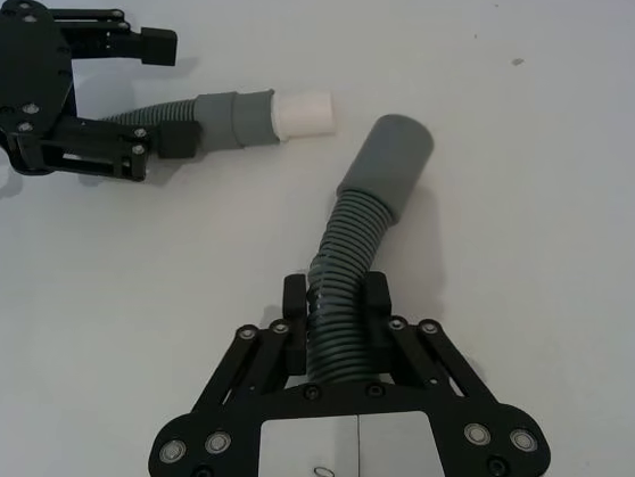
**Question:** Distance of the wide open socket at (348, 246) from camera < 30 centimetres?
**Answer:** Yes.

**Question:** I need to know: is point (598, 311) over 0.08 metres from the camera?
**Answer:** Yes.

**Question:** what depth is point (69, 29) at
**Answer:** 19.5 centimetres.

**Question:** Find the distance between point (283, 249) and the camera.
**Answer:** 18.5 centimetres.

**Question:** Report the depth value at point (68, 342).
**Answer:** 18.5 centimetres.

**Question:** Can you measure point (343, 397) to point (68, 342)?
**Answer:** 13.1 centimetres.

